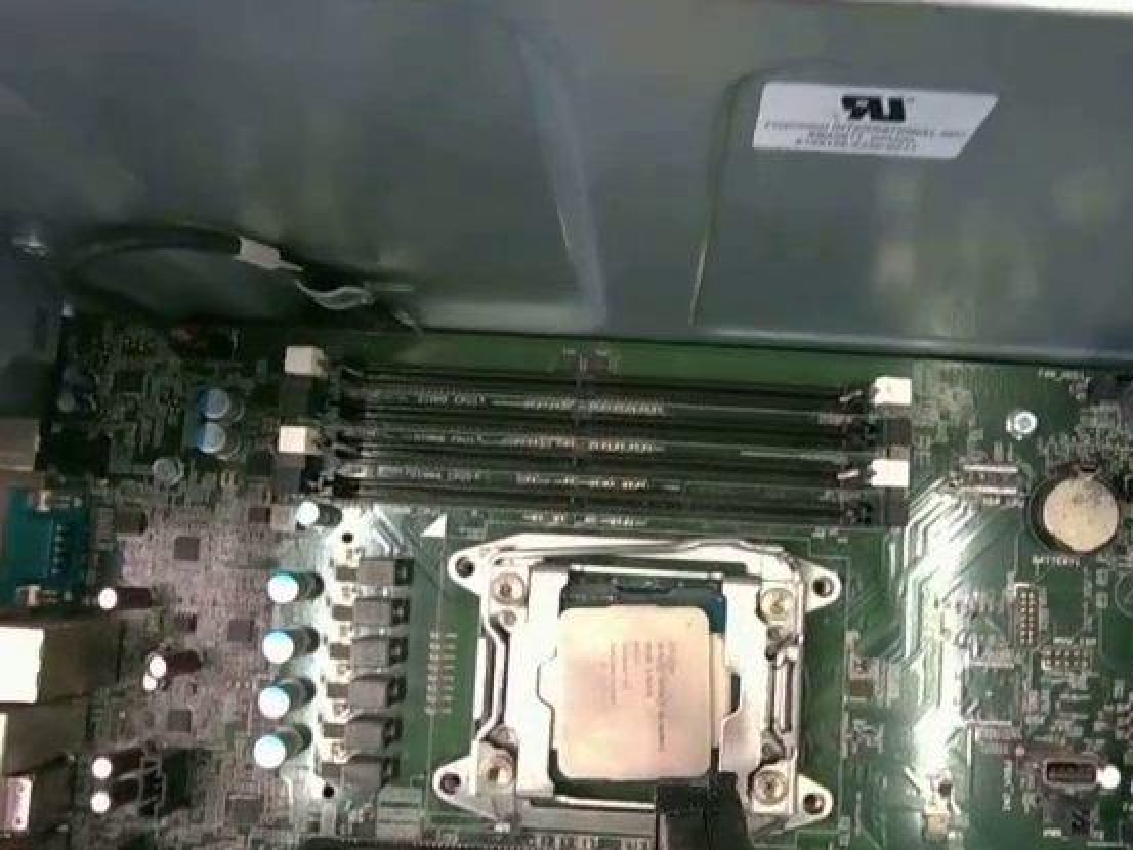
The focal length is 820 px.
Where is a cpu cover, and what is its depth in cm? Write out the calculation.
Location: (523, 678)
Opposite edges: (476, 678), (799, 690)
Apparent size = √((799 - 476)² + (690 - 678)²) = 323 px
Real size ≈ 8.2 cm
Depth = focal length · real size / apparent size = 820 · 8.2 / 323 = 20.8 cm
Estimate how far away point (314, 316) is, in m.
0.21
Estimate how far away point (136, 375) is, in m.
0.22
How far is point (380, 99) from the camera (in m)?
0.11
